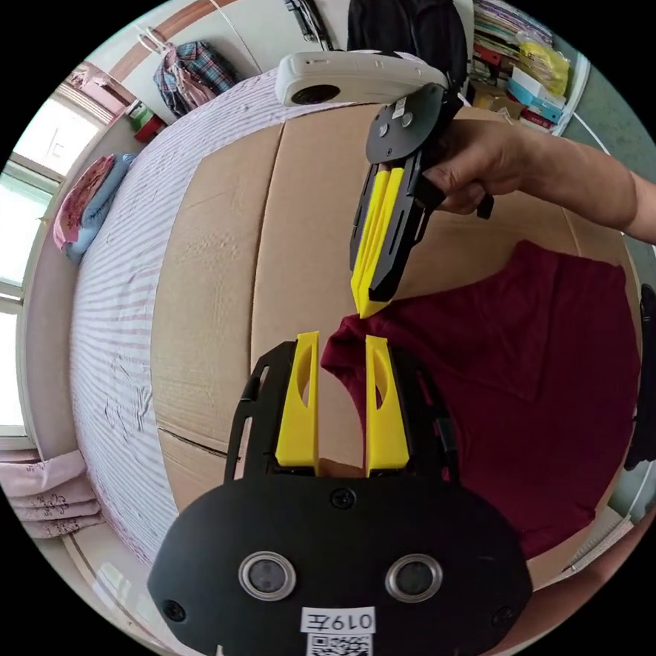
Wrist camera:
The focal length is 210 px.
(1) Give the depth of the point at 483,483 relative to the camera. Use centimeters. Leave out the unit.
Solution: 18.1
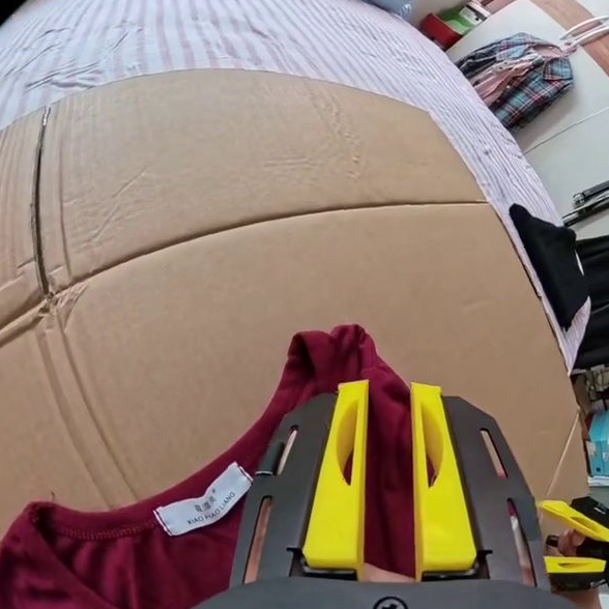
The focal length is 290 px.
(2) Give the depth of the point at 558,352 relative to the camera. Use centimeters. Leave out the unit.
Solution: 47.9
